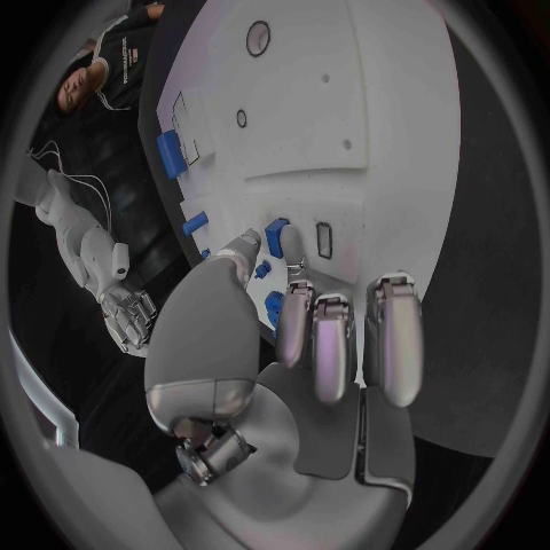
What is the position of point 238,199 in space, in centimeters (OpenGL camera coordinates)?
(-4.4, 6.9, -16.8)

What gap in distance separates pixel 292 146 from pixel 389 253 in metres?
0.086

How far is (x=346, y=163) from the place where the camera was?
75 mm

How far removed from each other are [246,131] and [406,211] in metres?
0.124

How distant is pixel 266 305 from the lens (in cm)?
22.1

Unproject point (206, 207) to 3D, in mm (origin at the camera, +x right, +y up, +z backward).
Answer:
(-104, 80, -209)

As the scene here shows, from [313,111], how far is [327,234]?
0.216 ft

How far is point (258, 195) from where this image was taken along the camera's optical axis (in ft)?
0.439

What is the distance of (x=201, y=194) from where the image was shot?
0.220 metres

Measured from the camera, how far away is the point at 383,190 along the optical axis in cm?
7.4

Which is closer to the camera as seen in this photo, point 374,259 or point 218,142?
point 374,259

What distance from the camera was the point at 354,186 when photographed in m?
0.085

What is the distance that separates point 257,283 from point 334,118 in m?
0.202

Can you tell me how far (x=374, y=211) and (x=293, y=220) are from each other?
6.0 centimetres

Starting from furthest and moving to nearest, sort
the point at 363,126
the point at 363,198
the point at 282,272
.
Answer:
the point at 282,272, the point at 363,198, the point at 363,126

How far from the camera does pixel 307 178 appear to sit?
4.07 inches

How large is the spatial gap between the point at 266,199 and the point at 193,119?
0.120 meters

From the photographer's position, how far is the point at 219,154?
5.94 inches

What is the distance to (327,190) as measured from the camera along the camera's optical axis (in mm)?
98

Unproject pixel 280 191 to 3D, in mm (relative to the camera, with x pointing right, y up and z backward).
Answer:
(2, 55, -123)

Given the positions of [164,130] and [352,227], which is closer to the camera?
[352,227]

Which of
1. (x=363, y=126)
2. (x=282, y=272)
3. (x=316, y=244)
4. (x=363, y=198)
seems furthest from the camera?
(x=282, y=272)

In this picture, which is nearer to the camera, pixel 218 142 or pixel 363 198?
pixel 363 198
